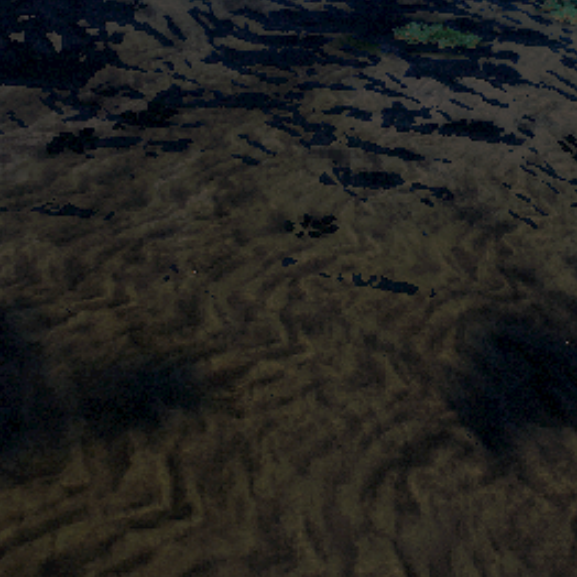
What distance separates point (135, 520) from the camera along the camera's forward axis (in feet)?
13.7

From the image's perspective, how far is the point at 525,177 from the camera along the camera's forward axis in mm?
7371

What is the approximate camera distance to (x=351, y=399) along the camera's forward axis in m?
4.89

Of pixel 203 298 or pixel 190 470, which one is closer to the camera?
pixel 190 470

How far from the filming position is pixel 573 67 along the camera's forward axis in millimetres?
9512

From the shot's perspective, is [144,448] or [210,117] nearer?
[144,448]

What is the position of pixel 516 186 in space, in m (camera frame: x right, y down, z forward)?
(2.45, -1.10, 7.20)

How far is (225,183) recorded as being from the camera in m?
7.31

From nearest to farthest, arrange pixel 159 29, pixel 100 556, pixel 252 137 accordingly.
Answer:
1. pixel 100 556
2. pixel 252 137
3. pixel 159 29

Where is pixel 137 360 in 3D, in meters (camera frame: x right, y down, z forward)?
(-0.96, 0.45, 5.15)

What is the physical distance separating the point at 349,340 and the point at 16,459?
2.19 meters

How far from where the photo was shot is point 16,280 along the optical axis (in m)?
5.98

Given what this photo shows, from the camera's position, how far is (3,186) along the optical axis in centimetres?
746

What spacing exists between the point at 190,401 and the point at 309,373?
805mm

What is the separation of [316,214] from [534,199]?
232cm

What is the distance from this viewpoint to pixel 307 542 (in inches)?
160

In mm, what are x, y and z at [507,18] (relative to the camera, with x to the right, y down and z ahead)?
(3579, -4439, 10718)

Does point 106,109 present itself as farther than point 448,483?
Yes

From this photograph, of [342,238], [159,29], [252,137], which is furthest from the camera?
[159,29]

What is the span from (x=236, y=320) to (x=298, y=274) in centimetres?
74

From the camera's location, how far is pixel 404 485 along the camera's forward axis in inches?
174

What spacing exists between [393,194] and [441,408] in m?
2.78

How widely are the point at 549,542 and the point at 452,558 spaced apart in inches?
24.7
